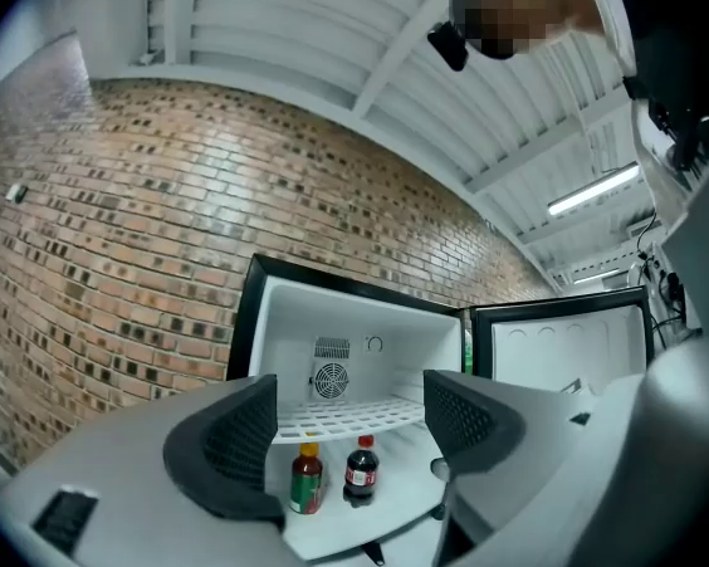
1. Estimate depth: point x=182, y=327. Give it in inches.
I'd say 19.0 in.
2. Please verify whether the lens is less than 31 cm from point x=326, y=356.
No
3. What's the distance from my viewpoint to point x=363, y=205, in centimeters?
Roughly 97.5 cm.
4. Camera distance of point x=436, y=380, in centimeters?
The depth is 8.0 cm.
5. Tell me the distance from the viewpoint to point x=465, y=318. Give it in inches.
About 15.1 in from the camera.
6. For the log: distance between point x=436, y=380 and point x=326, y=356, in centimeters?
That's roughly 38.2 cm.
